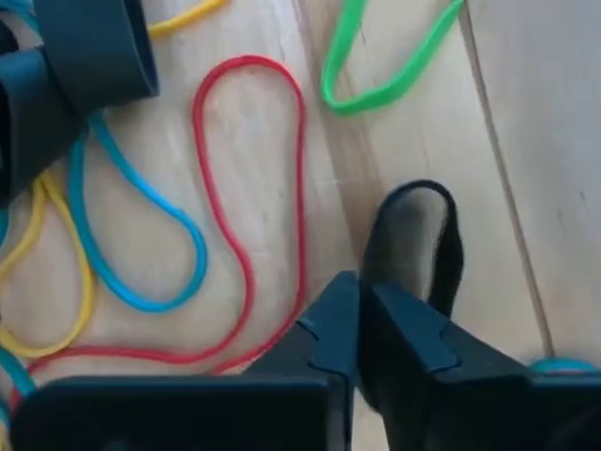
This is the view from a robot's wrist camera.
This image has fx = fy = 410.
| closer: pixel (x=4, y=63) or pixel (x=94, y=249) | Pixel (x=4, y=63). |
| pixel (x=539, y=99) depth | 10.7 cm. |
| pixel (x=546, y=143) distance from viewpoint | 10.6 cm. |
